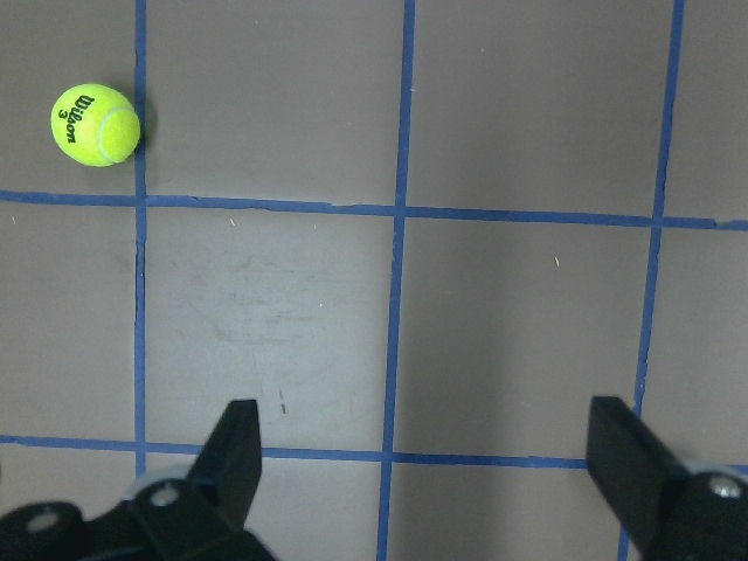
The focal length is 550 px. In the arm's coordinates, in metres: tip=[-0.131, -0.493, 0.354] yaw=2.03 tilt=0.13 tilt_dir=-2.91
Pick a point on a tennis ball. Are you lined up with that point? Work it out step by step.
Tennis ball: at (95, 122)
Going straight down, the gripper lands at: (394, 288)
Gap right in the picture ≈ -0.240 m
Gap up in the picture ≈ 0.146 m
Picture right, in the arm's axes = (cos(yaw), sin(yaw)) = (cos(2.03), sin(2.03)) = (-0.443, 0.896)
Picture up, in the arm's axes = (-sin(yaw), cos(yaw)) = (-0.896, -0.443)
Move = gap right × picture right + gap up × picture up = -0.240 × (-0.443, 0.896) + 0.146 × (-0.896, -0.443) = (-0.024, -0.280) m
Goal = tip + move = (-0.131, -0.493) + (-0.024, -0.280) = (-0.155, -0.773) m
Distance to move = √((-0.024)² + (-0.280)²) = 0.281 m
Lined up (within 0.02 m)? 0.281 ≥ 0.02, so no
